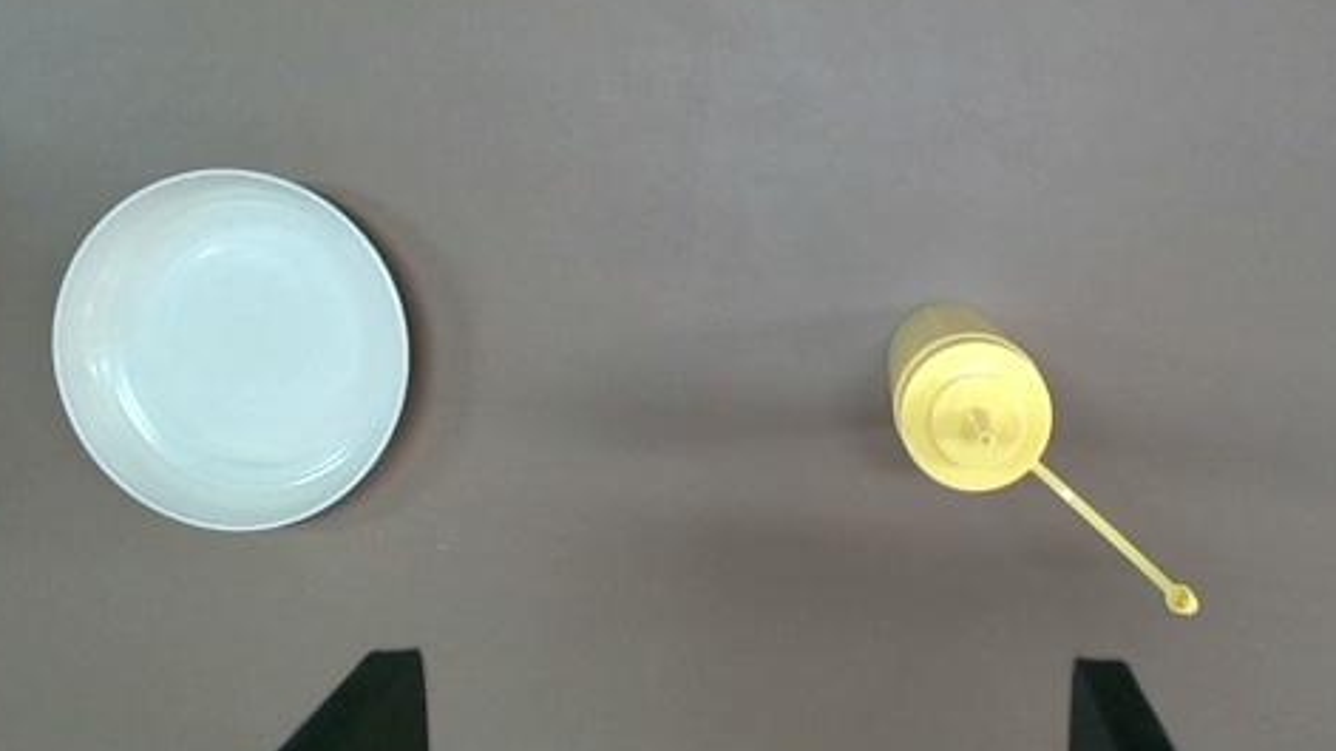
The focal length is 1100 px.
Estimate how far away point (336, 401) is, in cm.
60.9
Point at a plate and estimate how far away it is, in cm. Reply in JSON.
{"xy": [228, 315], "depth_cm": 60.8}
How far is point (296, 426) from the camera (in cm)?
61.1
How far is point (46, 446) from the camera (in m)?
0.62
